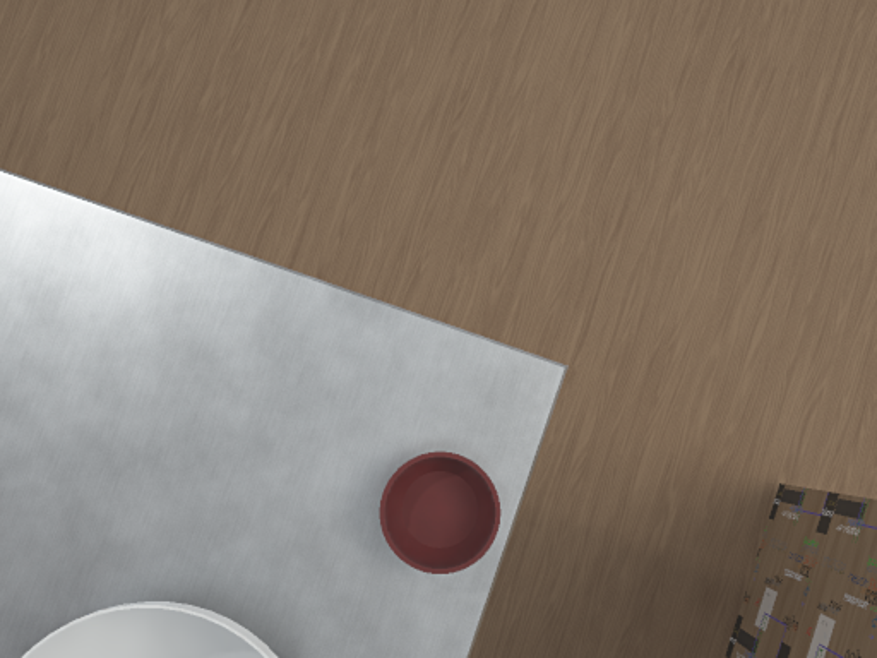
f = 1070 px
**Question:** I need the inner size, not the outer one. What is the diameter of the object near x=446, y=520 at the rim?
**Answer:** 7 centimetres

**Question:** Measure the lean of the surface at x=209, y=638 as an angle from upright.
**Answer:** 48 deg

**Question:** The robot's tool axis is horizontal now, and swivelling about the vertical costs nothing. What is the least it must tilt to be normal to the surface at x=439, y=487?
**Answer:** 90 deg

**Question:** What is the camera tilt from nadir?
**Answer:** 5 deg

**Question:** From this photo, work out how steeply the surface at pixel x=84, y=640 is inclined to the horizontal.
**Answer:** 57 deg

